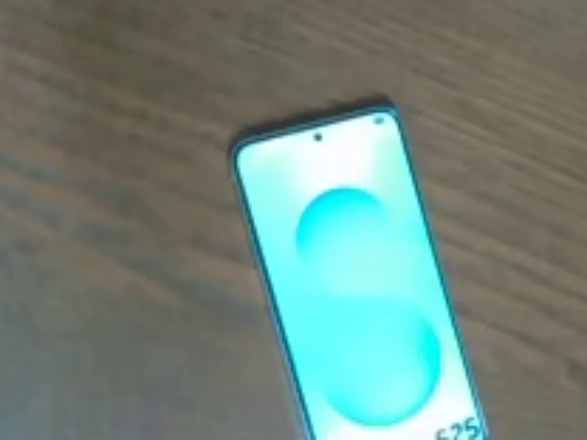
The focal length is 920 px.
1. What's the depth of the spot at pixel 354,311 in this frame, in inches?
14.0 inches
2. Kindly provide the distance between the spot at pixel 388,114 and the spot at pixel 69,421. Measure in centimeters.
16.2 centimeters
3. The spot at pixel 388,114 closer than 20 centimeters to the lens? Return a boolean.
false
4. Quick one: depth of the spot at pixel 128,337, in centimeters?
34.0 centimeters
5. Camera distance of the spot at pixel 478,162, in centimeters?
38.3 centimeters
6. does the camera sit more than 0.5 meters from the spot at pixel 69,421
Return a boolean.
false
